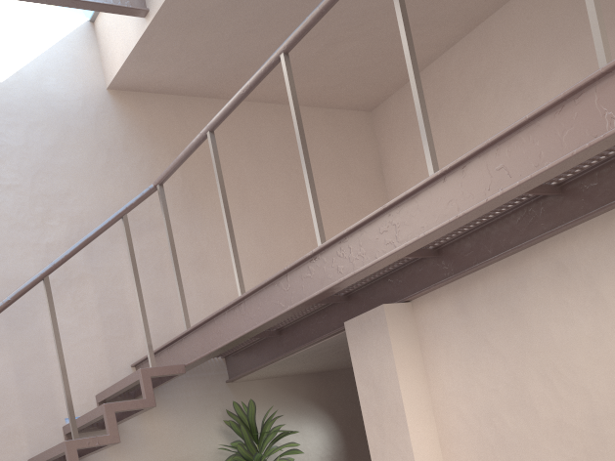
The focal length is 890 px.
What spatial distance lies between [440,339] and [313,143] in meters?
3.50

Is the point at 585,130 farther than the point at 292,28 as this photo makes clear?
No

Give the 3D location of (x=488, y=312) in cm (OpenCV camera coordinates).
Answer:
(87, 38, 425)

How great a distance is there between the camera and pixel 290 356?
233 inches

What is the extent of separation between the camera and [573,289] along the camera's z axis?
380 centimetres

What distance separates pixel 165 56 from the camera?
6.67 m

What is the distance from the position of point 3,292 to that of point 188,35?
210 centimetres

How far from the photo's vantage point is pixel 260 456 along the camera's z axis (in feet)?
19.6

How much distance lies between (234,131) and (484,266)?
3.58 meters

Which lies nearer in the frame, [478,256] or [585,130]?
[585,130]

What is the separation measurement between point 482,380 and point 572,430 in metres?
0.61

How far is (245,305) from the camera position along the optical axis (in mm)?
4870

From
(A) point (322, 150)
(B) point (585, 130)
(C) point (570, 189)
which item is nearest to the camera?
(B) point (585, 130)

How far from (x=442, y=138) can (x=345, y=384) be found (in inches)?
83.2

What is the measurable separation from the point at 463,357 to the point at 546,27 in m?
2.96

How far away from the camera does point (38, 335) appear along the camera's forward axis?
6095 mm

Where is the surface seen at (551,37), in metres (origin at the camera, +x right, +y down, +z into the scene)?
(1.68, -1.29, 6.38)

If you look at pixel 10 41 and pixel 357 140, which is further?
pixel 357 140

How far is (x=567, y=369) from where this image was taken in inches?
150

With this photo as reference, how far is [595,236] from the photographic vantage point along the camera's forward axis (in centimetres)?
370

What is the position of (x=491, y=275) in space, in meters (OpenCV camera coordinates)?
(0.88, 0.21, 4.24)

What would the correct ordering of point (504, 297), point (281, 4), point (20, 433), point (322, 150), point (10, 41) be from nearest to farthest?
1. point (504, 297)
2. point (20, 433)
3. point (281, 4)
4. point (10, 41)
5. point (322, 150)

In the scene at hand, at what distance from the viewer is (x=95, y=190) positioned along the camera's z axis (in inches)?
262
